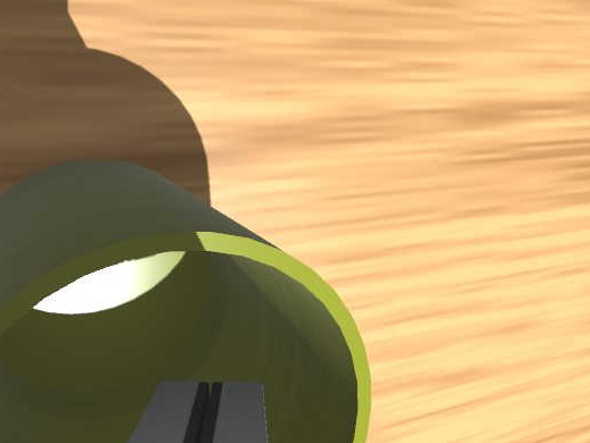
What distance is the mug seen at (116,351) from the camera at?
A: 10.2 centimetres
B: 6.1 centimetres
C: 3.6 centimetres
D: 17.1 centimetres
D
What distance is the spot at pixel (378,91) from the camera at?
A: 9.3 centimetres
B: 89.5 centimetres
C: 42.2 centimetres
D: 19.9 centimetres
D
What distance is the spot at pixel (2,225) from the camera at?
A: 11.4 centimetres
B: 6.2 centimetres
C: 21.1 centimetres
A
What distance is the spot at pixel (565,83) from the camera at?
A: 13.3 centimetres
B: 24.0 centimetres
B
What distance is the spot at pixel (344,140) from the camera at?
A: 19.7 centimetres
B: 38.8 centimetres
A
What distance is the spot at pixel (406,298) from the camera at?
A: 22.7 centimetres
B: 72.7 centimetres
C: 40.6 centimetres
A
